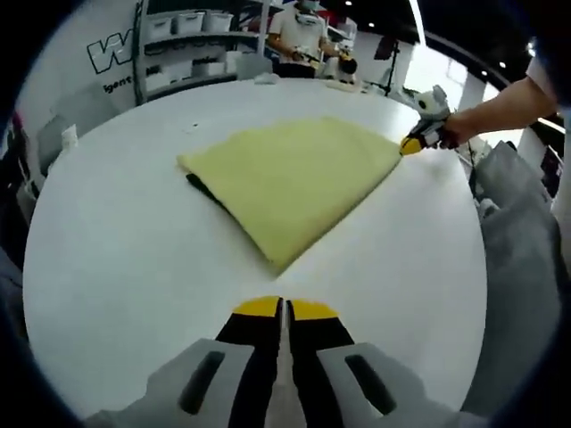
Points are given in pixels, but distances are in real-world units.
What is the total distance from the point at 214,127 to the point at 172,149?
10.5 centimetres

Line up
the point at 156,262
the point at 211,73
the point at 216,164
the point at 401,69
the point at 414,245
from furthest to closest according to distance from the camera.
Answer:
1. the point at 401,69
2. the point at 211,73
3. the point at 216,164
4. the point at 414,245
5. the point at 156,262

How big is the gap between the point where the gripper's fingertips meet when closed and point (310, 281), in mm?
25

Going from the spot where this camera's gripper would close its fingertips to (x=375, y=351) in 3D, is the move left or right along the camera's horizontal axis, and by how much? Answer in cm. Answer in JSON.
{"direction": "right", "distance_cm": 3.5}

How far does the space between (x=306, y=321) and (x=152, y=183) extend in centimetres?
23.9

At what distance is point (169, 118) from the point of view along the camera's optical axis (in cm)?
37.6

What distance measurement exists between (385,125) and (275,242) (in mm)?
575

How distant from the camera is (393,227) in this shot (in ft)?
0.629

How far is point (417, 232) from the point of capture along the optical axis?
0.631 feet

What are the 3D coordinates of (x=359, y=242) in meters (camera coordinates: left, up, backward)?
(-0.068, -0.028, -0.172)

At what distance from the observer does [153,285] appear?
0.116 m

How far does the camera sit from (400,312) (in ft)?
0.408

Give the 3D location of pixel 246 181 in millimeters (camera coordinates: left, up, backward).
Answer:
(47, 36, -206)

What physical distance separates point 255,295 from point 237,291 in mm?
14

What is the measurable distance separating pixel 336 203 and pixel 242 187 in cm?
10.4

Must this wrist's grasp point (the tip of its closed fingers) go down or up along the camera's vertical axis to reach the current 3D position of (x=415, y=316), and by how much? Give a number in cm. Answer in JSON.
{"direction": "down", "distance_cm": 4.0}

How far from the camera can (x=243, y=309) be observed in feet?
0.291

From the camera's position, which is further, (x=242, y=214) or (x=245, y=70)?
(x=245, y=70)

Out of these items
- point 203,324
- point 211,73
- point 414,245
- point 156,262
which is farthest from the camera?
point 211,73

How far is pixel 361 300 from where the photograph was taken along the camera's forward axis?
0.432ft

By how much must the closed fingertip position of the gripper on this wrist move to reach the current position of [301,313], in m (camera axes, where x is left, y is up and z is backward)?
(-0.009, -0.001, 0.036)

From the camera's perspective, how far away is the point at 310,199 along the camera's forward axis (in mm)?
201

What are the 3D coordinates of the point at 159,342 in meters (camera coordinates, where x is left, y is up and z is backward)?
(0.092, -0.092, -0.087)

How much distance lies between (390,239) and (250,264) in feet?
0.469

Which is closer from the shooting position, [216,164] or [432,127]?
[216,164]

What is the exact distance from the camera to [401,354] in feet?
0.322
